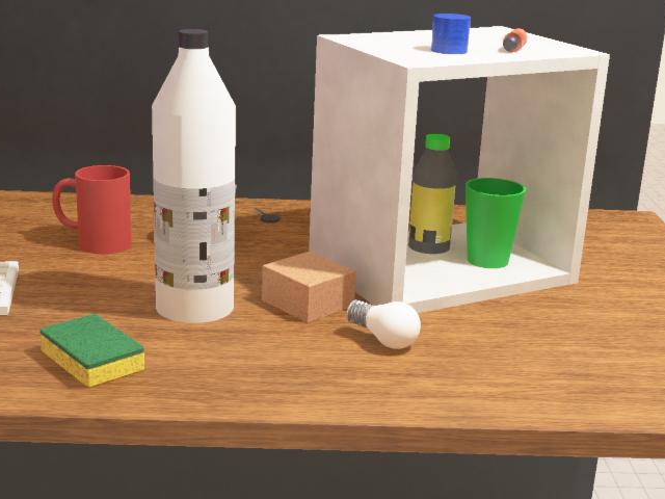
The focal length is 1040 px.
Prompt: What's the spatial distance between the sponge @ (91, 349) and the cup @ (491, 219)?
[a] 2.3 inches
[b] 9.8 inches
[c] 4.8 inches
[d] 20.2 inches
Response: d

Prompt: what is distance of the cup @ (491, 219) to the camera
[a] 98.6 inches
[b] 49.4 inches
Response: b

Prompt: i need the depth for the mug @ (99, 208)
[a] 34.3 inches
[b] 50.9 inches
Response: b

Prompt: In this photo, does the sponge @ (91, 349) lie less than 30 inches from the point the shot was taken from?
[a] Yes
[b] No
Response: b

Prompt: Give me the difference in range between point (304, 134) and the plug @ (514, 40), the first being farther.
[a] 41.7 inches
[b] 27.5 inches
[c] 18.1 inches
Response: c

Prompt: closer one? point (328, 138) / point (636, 131)
[a] point (636, 131)
[b] point (328, 138)
Response: b

